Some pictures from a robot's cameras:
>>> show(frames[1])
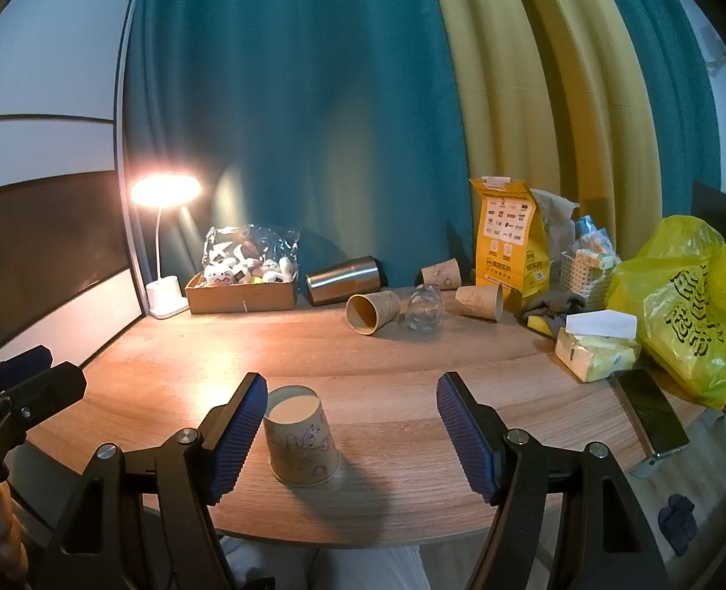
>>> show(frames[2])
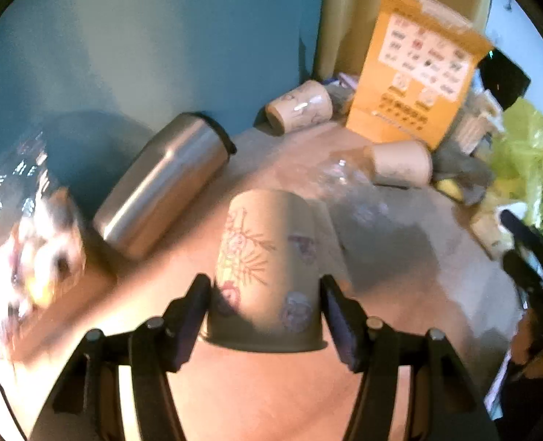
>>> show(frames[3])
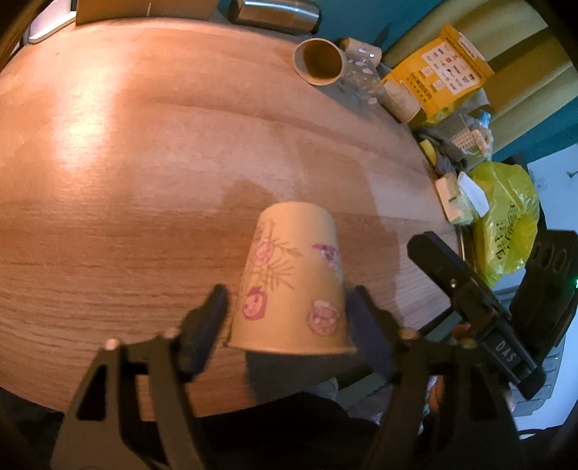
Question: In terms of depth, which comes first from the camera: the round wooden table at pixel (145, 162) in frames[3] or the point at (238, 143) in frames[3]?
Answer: round wooden table at pixel (145, 162) in frames[3]

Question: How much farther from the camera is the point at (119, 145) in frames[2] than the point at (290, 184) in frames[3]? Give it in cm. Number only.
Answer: 3.1

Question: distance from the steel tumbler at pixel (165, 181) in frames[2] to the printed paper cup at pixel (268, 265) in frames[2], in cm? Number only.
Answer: 14.7

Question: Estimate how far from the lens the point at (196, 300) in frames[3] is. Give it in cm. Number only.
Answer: 12.7

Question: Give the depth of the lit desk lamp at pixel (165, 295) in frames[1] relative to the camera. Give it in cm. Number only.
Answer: 61.2

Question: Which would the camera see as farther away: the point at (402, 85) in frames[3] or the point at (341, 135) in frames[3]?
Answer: point at (402, 85) in frames[3]

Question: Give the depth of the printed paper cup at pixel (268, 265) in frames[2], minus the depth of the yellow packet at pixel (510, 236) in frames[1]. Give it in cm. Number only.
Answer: -41.6

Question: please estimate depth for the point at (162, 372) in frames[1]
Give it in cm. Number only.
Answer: 40.1

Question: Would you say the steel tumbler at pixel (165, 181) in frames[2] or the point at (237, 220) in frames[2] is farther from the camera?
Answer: steel tumbler at pixel (165, 181) in frames[2]

